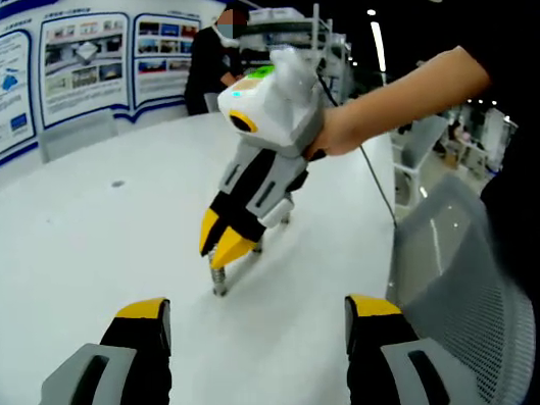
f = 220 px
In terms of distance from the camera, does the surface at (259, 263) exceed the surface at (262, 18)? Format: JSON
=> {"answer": false}
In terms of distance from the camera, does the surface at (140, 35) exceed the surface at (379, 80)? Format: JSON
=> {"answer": false}
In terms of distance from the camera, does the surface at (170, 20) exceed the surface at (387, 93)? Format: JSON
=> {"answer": true}
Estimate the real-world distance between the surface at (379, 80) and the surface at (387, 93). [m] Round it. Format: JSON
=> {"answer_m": 5.2}
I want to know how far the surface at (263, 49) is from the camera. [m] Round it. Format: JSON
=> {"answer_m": 2.2}
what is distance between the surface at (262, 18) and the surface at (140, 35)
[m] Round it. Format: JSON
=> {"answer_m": 1.5}
